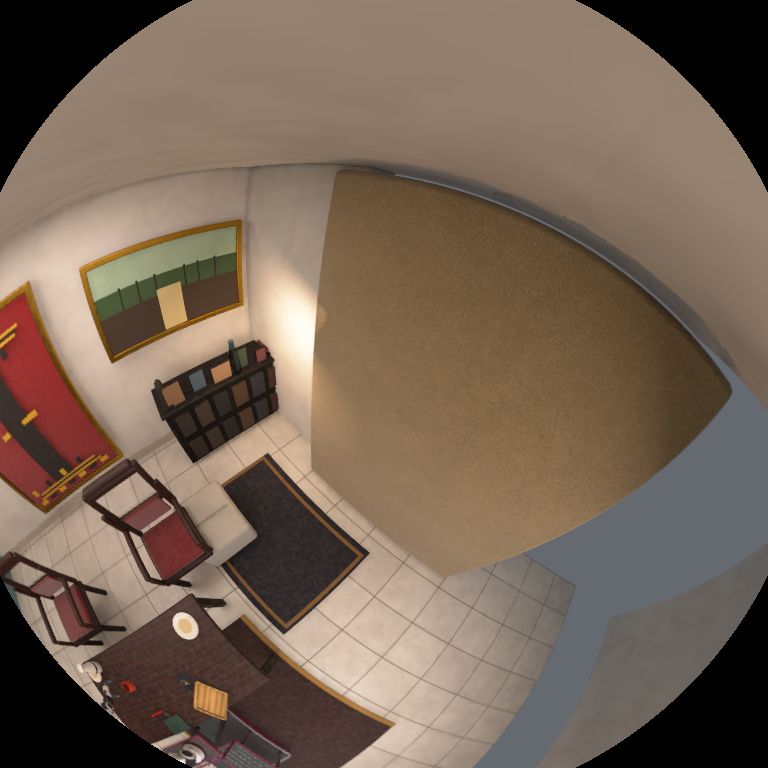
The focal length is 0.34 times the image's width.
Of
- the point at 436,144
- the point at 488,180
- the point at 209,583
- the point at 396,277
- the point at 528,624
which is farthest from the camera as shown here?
the point at 528,624

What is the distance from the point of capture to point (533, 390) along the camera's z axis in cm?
91.5

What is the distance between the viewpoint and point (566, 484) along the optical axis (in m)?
0.96

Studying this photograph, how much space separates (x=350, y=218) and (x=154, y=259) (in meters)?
1.82

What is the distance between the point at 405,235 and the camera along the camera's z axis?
95.8cm

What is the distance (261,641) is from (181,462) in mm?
2263

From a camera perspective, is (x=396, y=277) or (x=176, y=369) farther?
(x=176, y=369)

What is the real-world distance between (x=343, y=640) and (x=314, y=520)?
53.57 inches

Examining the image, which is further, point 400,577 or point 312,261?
point 400,577

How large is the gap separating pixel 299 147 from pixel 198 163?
2.879 feet

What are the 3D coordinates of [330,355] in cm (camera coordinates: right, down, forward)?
(-34.6, -18.4, 164.3)

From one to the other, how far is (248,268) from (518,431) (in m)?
2.84

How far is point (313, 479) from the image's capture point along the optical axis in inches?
111.58

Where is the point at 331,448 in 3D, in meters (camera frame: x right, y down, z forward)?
(-0.475, 0.584, 2.261)

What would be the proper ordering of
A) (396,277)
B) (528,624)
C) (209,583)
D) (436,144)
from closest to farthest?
(436,144)
(396,277)
(209,583)
(528,624)

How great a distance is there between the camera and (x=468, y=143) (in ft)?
0.93

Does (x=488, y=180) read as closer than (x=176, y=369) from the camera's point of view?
Yes

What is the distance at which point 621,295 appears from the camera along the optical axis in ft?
1.81

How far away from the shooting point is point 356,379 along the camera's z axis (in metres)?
1.58

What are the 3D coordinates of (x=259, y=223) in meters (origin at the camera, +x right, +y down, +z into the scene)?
(-1.162, -1.498, 1.898)

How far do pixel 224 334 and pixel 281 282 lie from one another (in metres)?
1.17

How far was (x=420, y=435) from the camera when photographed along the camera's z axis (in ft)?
4.74

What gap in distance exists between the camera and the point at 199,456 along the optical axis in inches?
97.42
